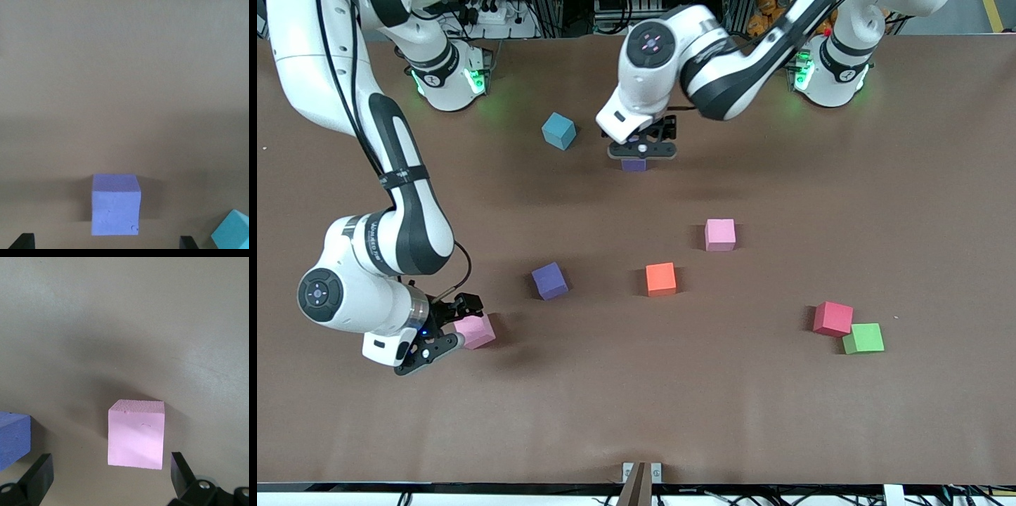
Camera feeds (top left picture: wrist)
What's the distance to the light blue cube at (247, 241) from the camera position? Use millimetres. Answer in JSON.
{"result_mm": 331}
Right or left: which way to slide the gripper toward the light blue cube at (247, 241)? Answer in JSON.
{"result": "right"}
